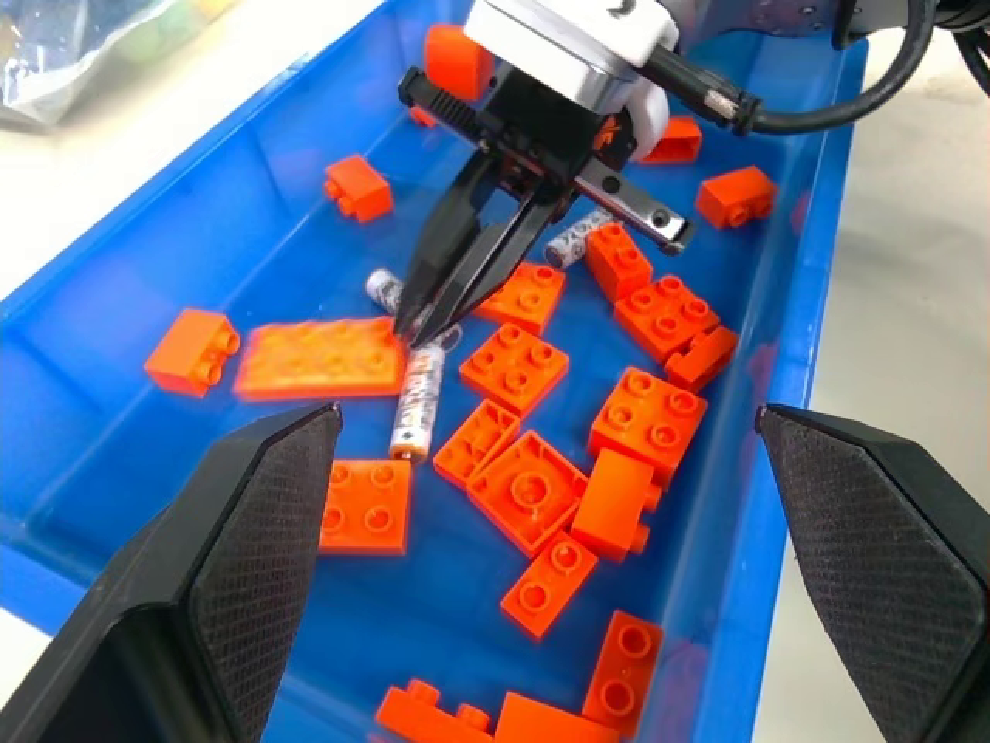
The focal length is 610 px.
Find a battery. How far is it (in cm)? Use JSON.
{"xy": [424, 370], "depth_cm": 22.6}
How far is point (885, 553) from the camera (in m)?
0.07
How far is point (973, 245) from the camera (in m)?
0.28
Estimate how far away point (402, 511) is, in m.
0.20
